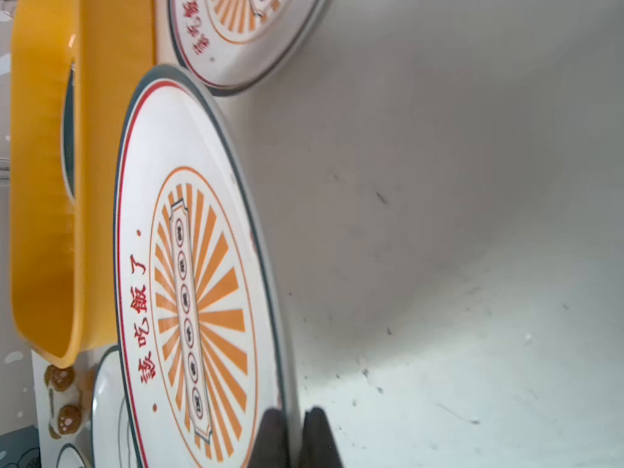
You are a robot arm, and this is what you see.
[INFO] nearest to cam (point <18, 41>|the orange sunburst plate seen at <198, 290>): orange sunburst plate seen at <198, 290>
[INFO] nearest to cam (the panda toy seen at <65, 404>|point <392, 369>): point <392, 369>
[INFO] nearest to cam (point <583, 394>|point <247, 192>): point <247, 192>
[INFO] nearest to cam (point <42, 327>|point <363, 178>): point <363, 178>
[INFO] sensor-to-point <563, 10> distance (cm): 14.1
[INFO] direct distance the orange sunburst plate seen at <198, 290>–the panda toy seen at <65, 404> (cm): 40.9
